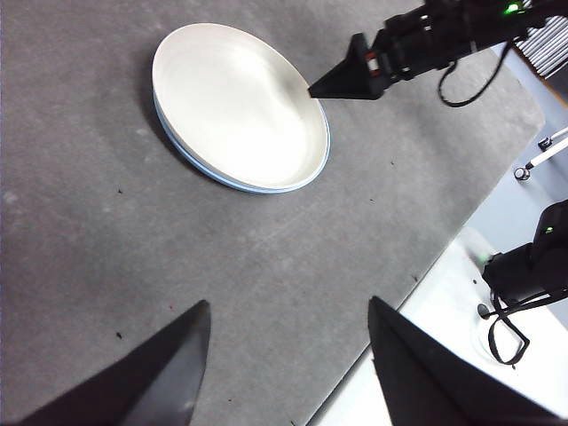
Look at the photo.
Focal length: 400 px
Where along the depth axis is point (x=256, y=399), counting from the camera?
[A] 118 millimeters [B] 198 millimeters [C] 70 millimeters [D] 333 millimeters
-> D
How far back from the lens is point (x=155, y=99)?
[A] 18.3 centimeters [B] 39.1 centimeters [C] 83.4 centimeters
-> B
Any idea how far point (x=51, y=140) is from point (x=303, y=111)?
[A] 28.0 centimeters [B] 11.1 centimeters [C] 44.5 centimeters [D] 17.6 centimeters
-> A
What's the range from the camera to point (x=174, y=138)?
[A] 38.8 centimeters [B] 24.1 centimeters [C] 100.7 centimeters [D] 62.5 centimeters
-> A
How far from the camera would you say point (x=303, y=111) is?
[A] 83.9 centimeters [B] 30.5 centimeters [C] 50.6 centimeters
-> C
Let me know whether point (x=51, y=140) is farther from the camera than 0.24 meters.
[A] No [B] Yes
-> B
